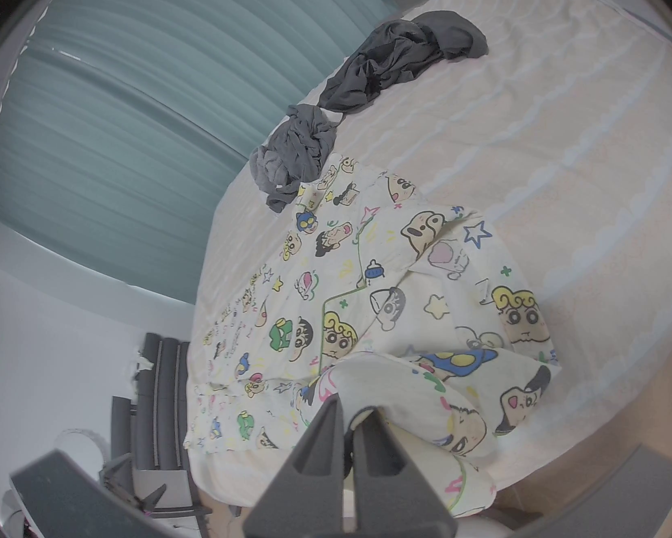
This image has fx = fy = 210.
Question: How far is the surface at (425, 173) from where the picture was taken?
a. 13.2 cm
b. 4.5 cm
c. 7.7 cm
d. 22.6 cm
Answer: d

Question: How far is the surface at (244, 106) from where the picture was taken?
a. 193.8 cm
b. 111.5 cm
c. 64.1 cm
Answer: b

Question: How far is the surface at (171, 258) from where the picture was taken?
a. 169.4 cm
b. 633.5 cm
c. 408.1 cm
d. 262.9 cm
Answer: a

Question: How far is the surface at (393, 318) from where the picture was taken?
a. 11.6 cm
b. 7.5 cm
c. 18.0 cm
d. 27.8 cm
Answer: c

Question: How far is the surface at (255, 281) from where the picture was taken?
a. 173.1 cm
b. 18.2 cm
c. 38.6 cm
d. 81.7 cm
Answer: c

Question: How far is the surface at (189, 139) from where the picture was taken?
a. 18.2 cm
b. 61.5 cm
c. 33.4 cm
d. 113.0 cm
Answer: d

